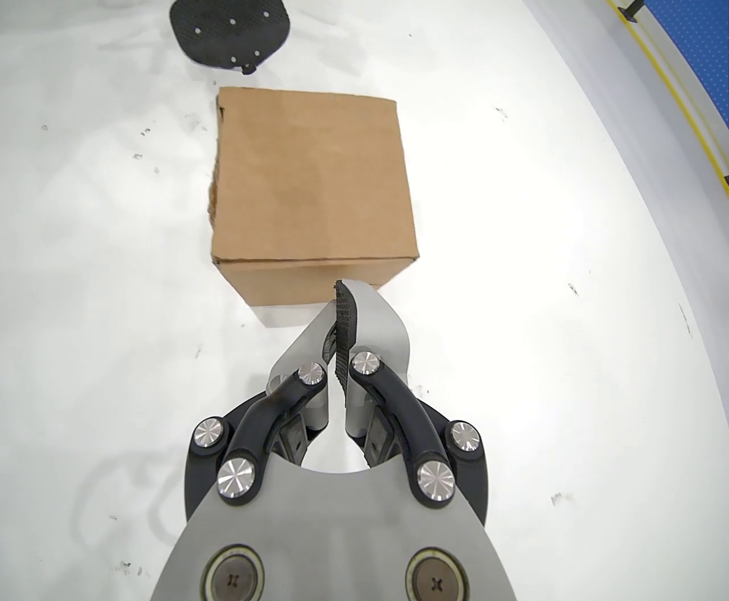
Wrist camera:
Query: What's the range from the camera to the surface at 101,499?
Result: 5.6 in.
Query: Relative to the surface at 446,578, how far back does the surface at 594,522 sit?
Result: 5.4 in.
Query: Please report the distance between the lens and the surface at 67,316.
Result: 6.3 in.
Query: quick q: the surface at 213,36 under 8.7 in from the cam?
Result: Yes.
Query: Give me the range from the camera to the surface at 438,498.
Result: 2.2 in.
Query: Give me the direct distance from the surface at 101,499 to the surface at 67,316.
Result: 4.1 in.
